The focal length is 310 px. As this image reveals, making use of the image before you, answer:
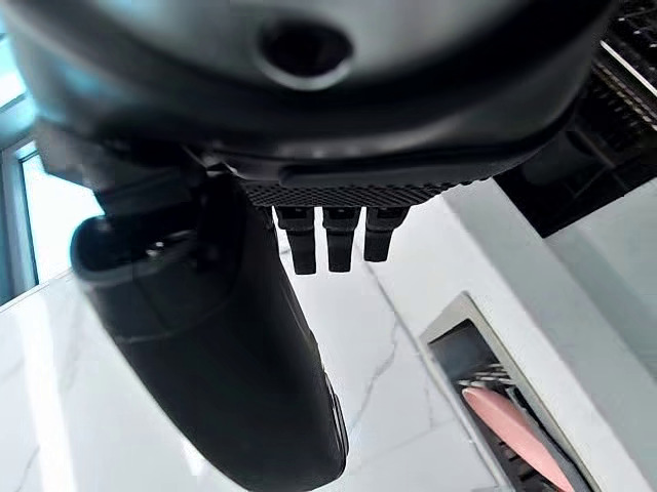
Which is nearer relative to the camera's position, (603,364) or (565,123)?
(565,123)

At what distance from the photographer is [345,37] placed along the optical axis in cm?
4.3

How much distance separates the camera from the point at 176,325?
54 millimetres

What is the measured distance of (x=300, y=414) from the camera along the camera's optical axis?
0.251 feet

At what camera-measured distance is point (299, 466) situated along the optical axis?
84mm

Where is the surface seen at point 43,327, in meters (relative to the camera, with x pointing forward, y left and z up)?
(0.720, 0.658, -0.165)

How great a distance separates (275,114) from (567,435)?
24.2 cm

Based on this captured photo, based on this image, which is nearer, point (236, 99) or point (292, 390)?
point (236, 99)

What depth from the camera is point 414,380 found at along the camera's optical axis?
0.521 metres

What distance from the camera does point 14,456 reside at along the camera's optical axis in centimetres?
63.5

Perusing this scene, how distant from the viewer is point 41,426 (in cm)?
64.4

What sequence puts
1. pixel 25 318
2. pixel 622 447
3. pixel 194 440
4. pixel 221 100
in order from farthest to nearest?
pixel 25 318
pixel 622 447
pixel 194 440
pixel 221 100

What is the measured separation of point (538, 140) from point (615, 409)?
170 millimetres

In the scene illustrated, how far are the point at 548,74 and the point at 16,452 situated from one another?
3.297 feet

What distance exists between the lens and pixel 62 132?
0.049 metres

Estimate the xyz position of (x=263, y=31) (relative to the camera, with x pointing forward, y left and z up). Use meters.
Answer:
(0.042, 0.008, 0.030)

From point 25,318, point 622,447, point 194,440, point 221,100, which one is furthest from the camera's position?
point 25,318

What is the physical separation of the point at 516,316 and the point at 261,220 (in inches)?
6.89

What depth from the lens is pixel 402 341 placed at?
54.1cm

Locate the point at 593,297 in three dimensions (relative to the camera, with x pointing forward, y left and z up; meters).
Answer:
(0.189, -0.164, -0.025)

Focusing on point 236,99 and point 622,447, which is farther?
point 622,447

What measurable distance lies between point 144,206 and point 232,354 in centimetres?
3.1

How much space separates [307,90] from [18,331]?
1.018 meters
